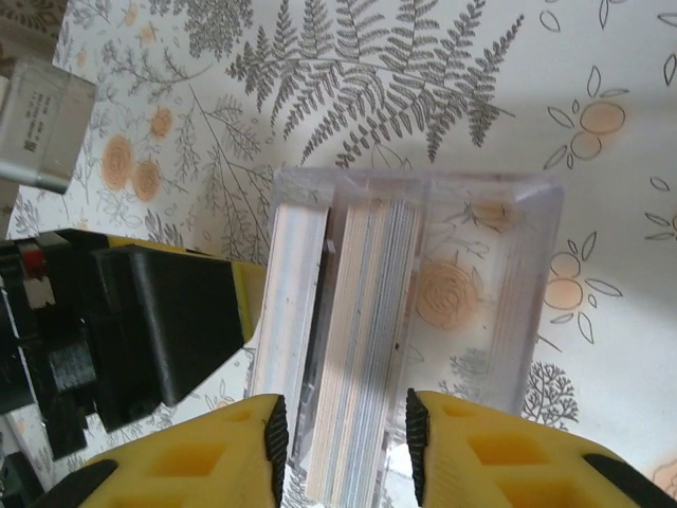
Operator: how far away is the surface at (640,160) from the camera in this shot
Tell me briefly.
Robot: The range from the camera to the surface at (640,160) is 13.3 cm.
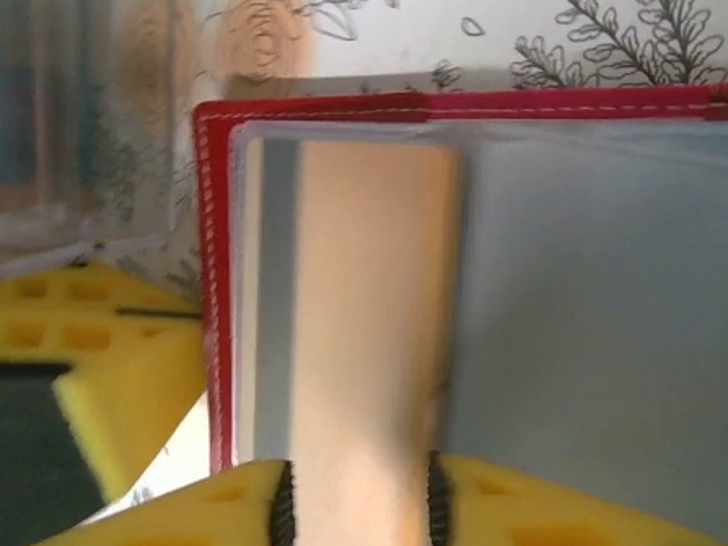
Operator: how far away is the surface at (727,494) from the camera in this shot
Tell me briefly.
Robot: The range from the camera to the surface at (727,494) is 8.9 cm.
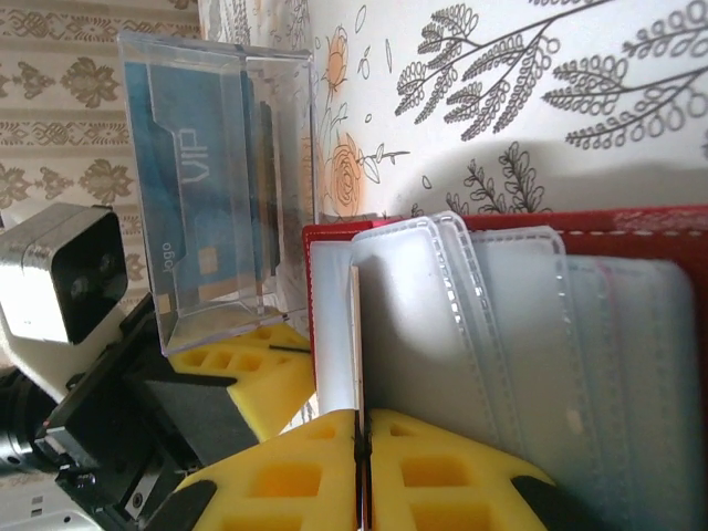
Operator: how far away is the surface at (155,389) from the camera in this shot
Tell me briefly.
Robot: The range from the camera to the surface at (155,389) is 16.7 cm.
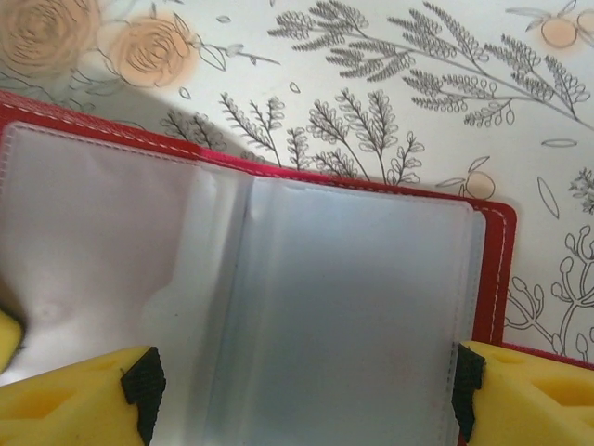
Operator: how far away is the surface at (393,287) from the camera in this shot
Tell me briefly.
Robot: The range from the camera to the surface at (393,287) is 10.2 cm.
